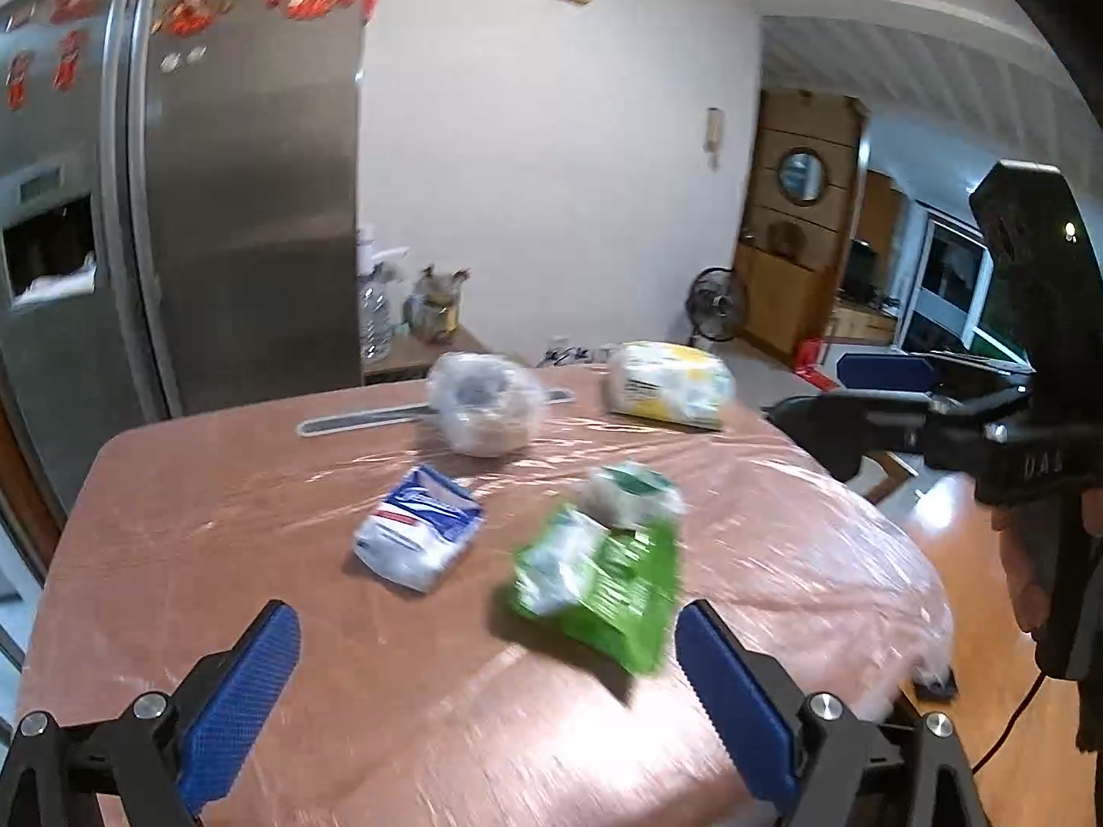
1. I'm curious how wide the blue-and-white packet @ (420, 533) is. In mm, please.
77 mm or so.
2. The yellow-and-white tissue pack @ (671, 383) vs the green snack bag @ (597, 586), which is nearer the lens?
The green snack bag is in front.
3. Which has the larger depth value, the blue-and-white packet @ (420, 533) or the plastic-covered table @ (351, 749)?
The blue-and-white packet is further away.
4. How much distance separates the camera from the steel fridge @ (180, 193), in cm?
Around 62.9 cm.
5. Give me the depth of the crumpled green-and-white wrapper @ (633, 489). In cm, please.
The crumpled green-and-white wrapper @ (633, 489) sits about 30.4 cm away.
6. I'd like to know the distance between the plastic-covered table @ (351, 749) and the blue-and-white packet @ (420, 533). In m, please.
Best guess: 0.125 m.
